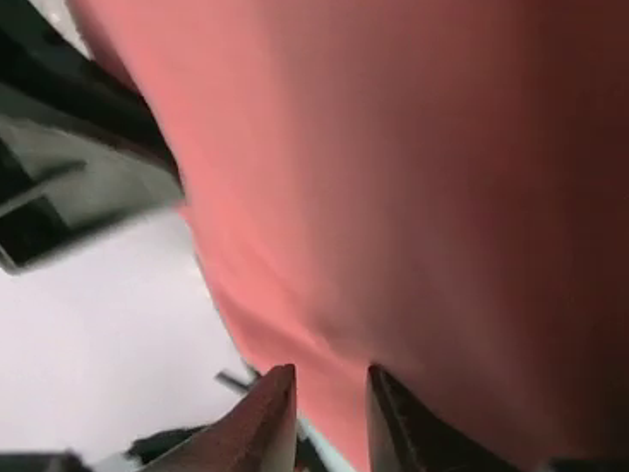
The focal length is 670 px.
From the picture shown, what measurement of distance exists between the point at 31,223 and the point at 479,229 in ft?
0.65

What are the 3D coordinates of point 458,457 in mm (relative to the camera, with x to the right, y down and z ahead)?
(21, 32, 92)

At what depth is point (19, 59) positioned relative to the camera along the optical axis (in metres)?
0.24

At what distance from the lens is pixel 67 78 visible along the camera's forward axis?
239 millimetres

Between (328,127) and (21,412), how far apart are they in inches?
33.12

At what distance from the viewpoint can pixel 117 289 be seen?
834mm

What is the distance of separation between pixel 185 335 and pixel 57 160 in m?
0.68

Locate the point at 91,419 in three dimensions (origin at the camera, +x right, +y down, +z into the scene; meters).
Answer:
(-0.298, 0.250, 0.890)

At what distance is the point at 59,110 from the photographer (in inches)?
9.18

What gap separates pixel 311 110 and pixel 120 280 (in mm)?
743

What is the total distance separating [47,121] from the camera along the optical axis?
23.0cm

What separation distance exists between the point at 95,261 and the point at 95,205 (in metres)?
0.59

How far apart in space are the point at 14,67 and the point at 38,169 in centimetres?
3.7

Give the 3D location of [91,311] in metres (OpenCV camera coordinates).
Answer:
(-0.275, 0.098, 0.832)

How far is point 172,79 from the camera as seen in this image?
0.577ft

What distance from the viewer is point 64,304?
81.3 cm

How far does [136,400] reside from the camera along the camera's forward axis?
0.91 metres

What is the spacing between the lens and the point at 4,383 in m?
0.82
